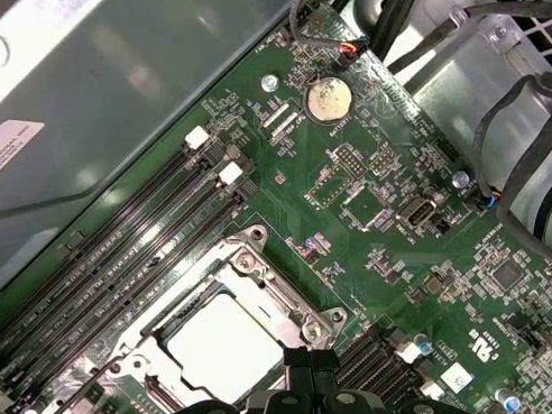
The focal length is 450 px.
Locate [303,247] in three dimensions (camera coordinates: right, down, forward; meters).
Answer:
(0.013, 0.019, 0.211)

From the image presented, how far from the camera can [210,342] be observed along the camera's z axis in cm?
20.7

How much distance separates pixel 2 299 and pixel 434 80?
0.763 feet

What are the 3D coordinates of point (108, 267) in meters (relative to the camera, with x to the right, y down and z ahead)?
(-0.078, 0.028, 0.208)

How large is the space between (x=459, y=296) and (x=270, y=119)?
0.13 metres

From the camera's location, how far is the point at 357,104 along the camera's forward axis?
204mm

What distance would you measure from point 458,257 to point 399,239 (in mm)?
31

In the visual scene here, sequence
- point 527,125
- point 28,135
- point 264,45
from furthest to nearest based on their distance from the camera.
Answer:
point 527,125, point 264,45, point 28,135

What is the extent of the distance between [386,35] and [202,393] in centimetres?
19.1

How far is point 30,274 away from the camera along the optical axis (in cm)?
20.8

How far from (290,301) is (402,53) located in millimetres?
133

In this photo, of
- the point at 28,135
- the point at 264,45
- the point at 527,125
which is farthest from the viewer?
the point at 527,125

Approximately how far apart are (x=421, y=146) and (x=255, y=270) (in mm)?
97

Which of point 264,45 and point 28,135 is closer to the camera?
point 28,135

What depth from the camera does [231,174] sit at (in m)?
0.19

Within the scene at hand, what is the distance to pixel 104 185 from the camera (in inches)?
7.91

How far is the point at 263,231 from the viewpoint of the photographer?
20.8cm

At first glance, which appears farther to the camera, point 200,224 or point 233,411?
point 200,224

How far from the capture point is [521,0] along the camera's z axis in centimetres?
19.2

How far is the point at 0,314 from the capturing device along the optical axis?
0.21 metres

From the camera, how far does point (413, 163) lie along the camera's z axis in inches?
8.19

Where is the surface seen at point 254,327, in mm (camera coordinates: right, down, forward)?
(-10, 55, 207)
